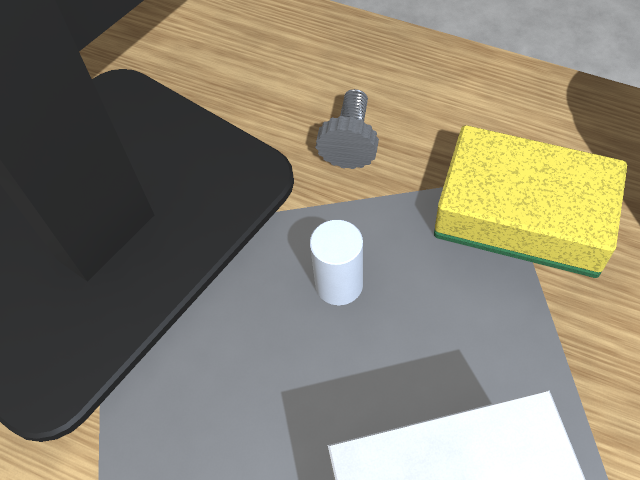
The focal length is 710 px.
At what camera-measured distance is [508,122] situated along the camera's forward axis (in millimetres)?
468

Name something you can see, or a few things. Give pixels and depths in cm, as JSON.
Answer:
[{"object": "cylinder", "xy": [337, 261], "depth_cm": 36.3}, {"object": "bolt", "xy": [348, 135], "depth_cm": 42.6}, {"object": "sponge", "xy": [532, 201], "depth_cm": 39.2}]

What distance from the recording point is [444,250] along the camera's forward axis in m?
0.42

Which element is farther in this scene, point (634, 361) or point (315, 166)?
point (315, 166)

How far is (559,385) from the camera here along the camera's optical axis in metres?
0.37

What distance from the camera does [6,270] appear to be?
16.40 inches

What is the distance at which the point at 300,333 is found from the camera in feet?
1.30

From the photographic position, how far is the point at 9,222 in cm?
43.4

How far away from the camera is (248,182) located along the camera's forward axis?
44.0 cm

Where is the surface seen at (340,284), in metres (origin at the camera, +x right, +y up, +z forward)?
(0.011, -0.024, 0.381)

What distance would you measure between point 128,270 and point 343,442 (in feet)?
0.61

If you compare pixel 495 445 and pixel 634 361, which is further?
pixel 634 361

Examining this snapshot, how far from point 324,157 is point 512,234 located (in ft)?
0.42

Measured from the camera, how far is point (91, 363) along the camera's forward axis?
383 mm

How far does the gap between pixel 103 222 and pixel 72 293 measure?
0.05 m

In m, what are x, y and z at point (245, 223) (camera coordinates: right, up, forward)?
(-0.044, 0.010, 0.424)

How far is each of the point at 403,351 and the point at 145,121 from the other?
9.00 inches
